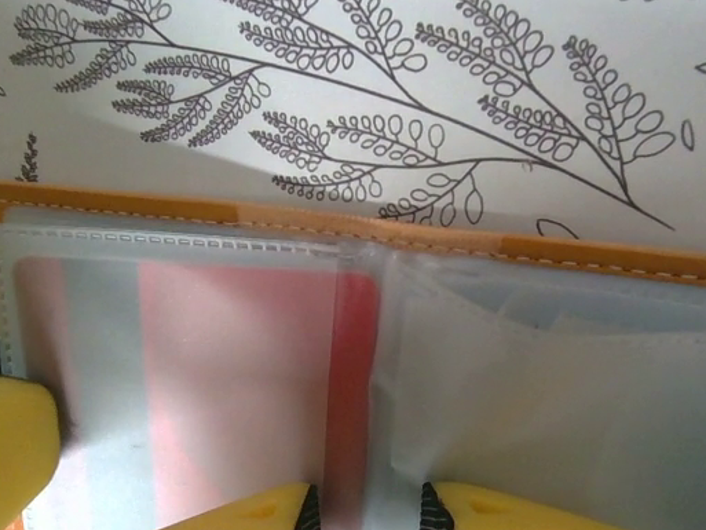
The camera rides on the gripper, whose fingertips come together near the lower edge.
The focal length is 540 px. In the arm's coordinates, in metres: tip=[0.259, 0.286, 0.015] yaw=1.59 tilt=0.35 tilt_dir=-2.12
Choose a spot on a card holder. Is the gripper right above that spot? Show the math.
Card holder: pixel (229, 351)
Going straight down, the gripper lands at: (375, 504)
Error right in the picture ≈ -0.024 m
Error up in the picture ≈ 0.027 m
Picture right, in the arm's axes = (cos(yaw), sin(yaw)) = (cos(1.59), sin(1.59)) = (-0.019, 1.000)
Picture up, in the arm's axes = (-sin(yaw), cos(yaw)) = (-1.000, -0.019)
Move = error right × picture right + error up × picture up = -0.024 × (-0.019, 1.000) + 0.027 × (-1.000, -0.019) = (-0.027, -0.025) m
New position = tip + move = (0.259, 0.286) + (-0.027, -0.025) = (0.232, 0.261) m
Length of the move = √((-0.027)² + (-0.025)²) = 0.037 m
Lined up (within 0.02 m)? 0.037 ≥ 0.02, so no
